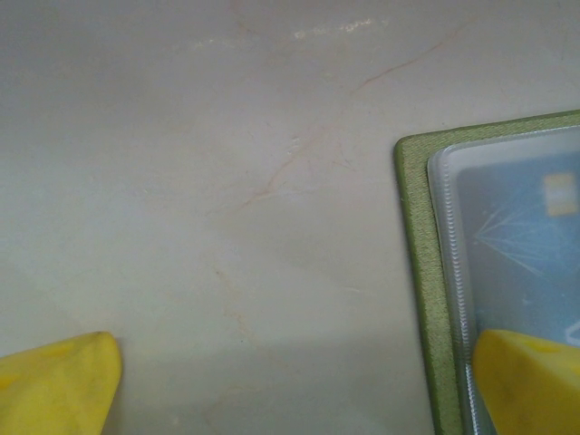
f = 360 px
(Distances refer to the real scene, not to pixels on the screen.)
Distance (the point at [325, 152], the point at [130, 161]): 0.053 m
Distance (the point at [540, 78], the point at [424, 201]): 0.049 m
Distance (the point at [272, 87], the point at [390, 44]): 0.035 m
